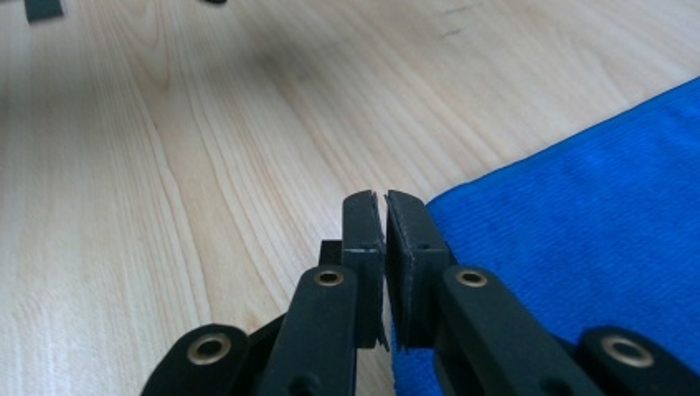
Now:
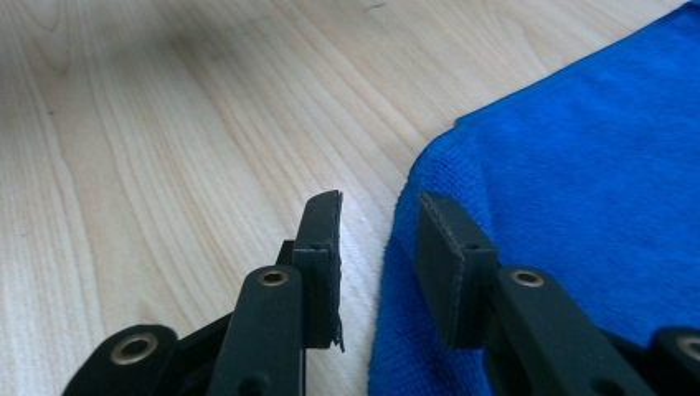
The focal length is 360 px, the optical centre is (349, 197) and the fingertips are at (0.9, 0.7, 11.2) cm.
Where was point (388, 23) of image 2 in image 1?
[465, 50]
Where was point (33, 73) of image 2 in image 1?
[139, 87]
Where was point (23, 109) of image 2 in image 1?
[132, 121]
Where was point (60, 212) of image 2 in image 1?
[169, 218]
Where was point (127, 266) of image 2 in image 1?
[233, 274]
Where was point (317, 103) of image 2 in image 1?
[401, 126]
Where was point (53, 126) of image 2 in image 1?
[159, 138]
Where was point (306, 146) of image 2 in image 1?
[393, 168]
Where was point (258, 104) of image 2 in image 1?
[345, 125]
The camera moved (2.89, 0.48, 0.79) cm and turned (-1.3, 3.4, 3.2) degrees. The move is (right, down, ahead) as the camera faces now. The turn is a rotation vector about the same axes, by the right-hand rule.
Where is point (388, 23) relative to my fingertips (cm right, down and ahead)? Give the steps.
Same point in image 1: (465, 50)
Lens distortion: small
Without the rotation = (465, 50) rotated by (1.3, -3.4, -3.2) degrees = (434, 37)
Shift in x = 434 − 388 = 46 px
Pixels from centre = 434 − 349 = 85 px
Depth = (focal length × move right − pixels from centre × move ahead) ÷ shift = (360 × 2.89 − 85 × 0.79) ÷ 46 = (1040.4 − 67.15) ÷ 46 = 973.25 ÷ 46 = 21.2 cm
Right of the camera = (x − centre x) × depth ÷ focal length = (388 − 349) × 21.2 ÷ 360 = 2.3 cm
Down from the camera = (y − centre y) × depth ÷ focal length = (23 − 197) × 21.2 ÷ 360 = -10.2 cm
Offset = (right, down, depth) − fingertips = (2.3, -10.2, 21.2) − (0.9, 0.7, 11.2) = (1.4, -10.9, 10.0) cm
Would the fingertips close on that exact spot? no
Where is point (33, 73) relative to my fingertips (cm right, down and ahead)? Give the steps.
Same point in image 1: (139, 87)
Lens distortion: small
Without the rotation = (139, 87) rotated by (1.3, -3.4, -3.2) degrees = (101, 87)
Shift in x = 101 − 33 = 68 px
Pixels from centre = 101 − 349 = -248 px
Depth = (focal length × move right − pixels from centre × move ahead) ÷ shift = (360 × 2.89 − (-248) × 0.79) ÷ 68 = (1040.4 − (-195.92)) ÷ 68 = 1236.32 ÷ 68 = 18.2 cm
Right of the camera = (x − centre x) × depth ÷ focal length = (33 − 349) × 18.2 ÷ 360 = -16.0 cm
Down from the camera = (y − centre y) × depth ÷ focal length = (73 − 197) × 18.2 ÷ 360 = -6.3 cm
Offset = (right, down, depth) − fingertips = (-16.0, -6.3, 18.2) − (0.9, 0.7, 11.2) = (-16.9, -7.0, 7.0) cm
Would the fingertips close on that exact spot? no
